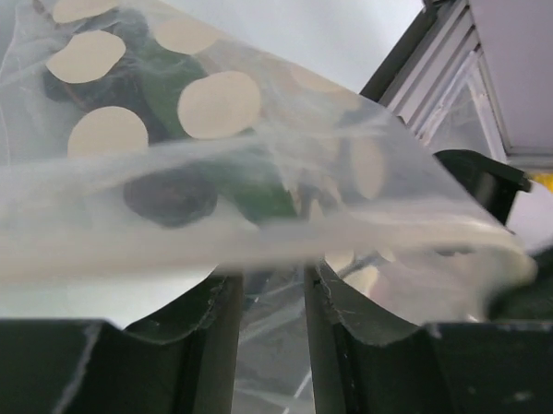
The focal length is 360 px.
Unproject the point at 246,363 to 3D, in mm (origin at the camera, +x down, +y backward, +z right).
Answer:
(150, -337, -29)

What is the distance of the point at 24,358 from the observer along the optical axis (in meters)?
0.03

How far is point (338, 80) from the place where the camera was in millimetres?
358

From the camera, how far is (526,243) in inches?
10.40

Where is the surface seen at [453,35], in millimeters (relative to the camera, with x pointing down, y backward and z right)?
(-233, -484, 241)

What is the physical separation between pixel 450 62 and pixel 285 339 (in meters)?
0.42

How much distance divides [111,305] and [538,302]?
10.11 inches

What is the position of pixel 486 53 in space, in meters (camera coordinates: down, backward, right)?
(-0.230, -0.532, 0.314)

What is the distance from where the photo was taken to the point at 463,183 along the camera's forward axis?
0.28m

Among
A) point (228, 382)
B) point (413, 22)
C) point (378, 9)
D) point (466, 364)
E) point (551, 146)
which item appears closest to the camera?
point (466, 364)

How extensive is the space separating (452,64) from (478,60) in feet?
0.23

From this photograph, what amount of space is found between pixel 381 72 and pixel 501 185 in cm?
20.2

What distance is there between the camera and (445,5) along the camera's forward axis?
0.49 m

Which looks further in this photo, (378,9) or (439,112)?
(439,112)

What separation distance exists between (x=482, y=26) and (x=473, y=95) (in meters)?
0.09

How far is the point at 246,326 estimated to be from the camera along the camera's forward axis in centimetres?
33.0

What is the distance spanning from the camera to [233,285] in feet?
0.37

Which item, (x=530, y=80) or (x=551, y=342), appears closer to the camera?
(x=551, y=342)

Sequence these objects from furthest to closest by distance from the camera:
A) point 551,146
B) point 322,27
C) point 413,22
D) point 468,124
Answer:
1. point 551,146
2. point 468,124
3. point 413,22
4. point 322,27

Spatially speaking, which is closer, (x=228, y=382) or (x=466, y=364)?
(x=466, y=364)

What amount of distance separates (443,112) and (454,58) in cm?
7.7

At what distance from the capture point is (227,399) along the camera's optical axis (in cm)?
10.1

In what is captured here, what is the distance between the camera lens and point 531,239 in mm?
264
